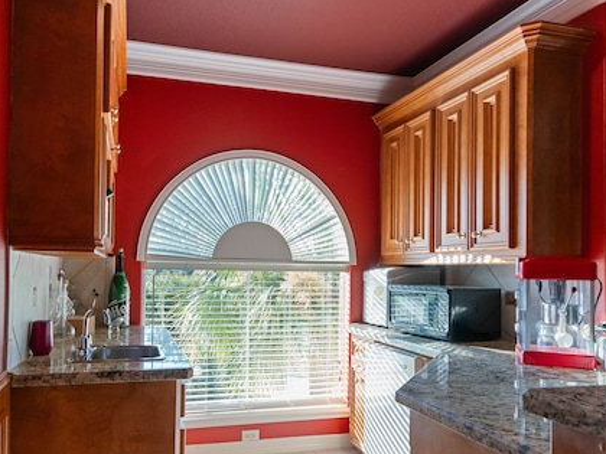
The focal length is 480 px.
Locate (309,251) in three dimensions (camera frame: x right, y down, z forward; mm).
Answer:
(40, 188, 3587)

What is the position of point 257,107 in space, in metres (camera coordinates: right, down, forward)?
(-0.34, -0.85, 3.49)

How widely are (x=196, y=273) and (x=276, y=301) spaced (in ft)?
2.04

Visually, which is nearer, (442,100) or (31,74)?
(31,74)

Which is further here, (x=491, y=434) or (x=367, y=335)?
(x=367, y=335)

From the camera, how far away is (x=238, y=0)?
8.75 feet

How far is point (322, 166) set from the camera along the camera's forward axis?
11.9 ft

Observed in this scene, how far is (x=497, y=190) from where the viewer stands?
2596 mm

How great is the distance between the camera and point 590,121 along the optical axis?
8.10 feet

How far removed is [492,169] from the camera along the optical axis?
263 cm

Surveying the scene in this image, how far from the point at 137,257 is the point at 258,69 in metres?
1.55

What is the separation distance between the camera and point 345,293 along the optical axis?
3.63 meters

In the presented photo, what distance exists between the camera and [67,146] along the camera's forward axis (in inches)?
66.1

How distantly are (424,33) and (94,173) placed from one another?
229cm

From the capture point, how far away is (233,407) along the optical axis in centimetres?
329

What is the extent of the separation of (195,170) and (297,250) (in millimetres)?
936

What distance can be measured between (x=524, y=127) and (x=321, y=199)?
1.53 metres

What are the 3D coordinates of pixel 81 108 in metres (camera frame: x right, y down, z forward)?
(-0.80, -0.43, 1.70)

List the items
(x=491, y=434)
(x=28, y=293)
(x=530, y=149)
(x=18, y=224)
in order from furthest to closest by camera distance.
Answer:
(x=530, y=149) → (x=28, y=293) → (x=18, y=224) → (x=491, y=434)

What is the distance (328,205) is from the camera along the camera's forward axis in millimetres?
3642

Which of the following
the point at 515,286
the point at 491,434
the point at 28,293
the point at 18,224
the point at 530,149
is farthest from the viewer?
the point at 515,286

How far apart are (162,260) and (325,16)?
5.98 ft

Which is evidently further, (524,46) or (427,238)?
(427,238)
